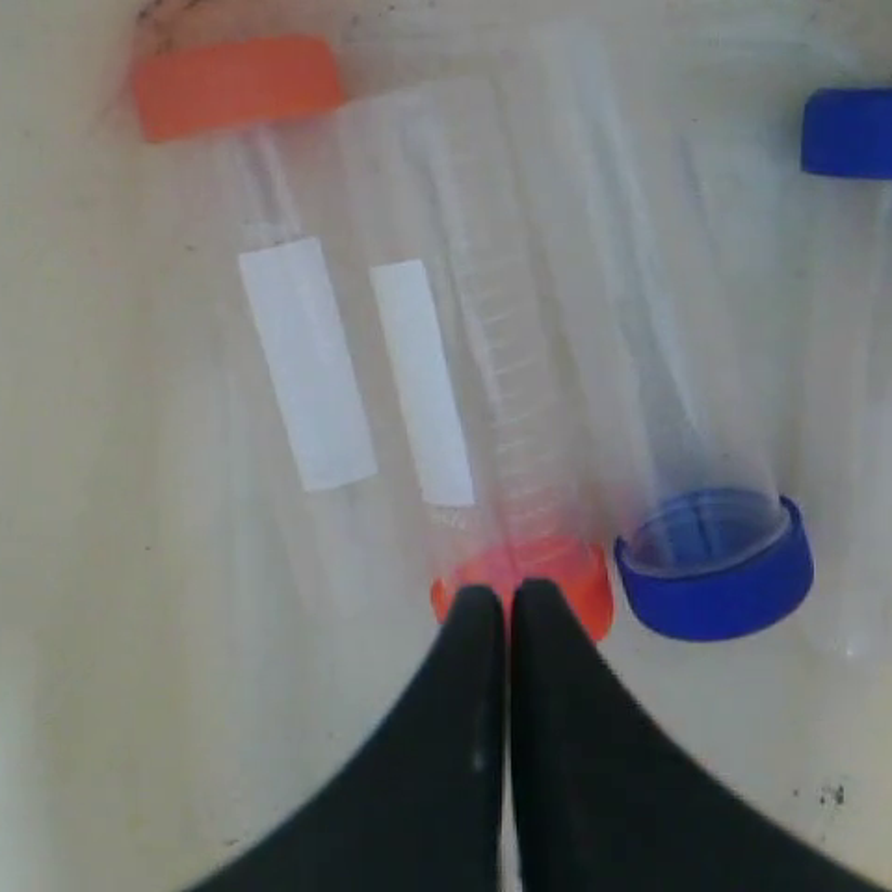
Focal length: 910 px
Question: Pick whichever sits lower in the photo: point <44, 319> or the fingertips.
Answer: the fingertips

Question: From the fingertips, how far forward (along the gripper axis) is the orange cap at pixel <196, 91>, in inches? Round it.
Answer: 2 in

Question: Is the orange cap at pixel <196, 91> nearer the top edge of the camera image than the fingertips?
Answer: yes

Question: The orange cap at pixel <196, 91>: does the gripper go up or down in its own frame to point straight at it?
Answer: up

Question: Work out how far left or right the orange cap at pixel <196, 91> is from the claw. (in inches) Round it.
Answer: 2 in to the left

